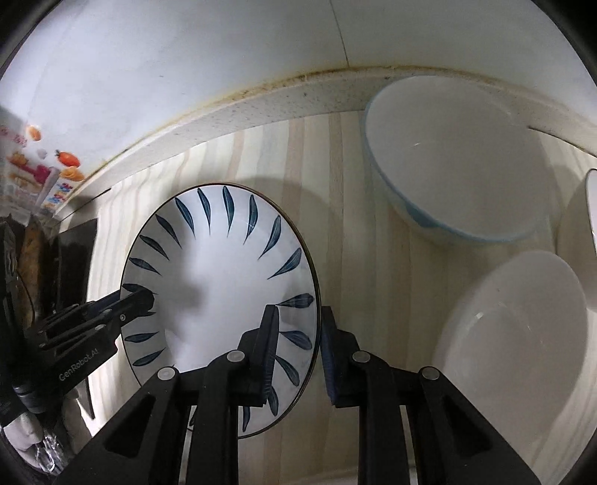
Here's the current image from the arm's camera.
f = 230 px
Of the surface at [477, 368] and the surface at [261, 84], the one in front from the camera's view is the surface at [477, 368].
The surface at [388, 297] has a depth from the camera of fourteen centimetres.
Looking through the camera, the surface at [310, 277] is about thirteen centimetres away.
